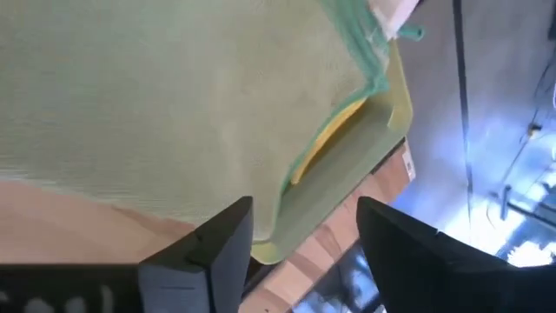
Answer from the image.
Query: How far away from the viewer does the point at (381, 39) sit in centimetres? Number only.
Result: 20.6
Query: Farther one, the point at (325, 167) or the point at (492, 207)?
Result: point at (492, 207)
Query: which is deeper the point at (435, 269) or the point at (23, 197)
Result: point at (23, 197)
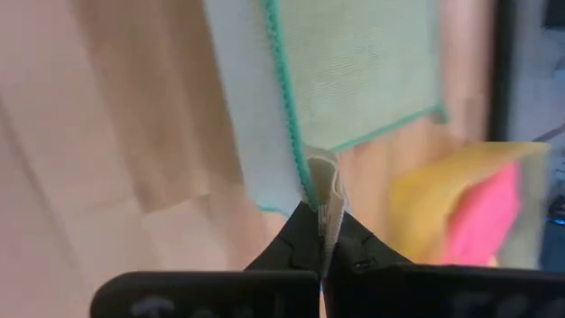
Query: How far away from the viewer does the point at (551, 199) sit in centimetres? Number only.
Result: 268.0
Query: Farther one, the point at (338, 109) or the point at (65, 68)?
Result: point at (338, 109)
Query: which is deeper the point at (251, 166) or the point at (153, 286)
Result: point at (251, 166)
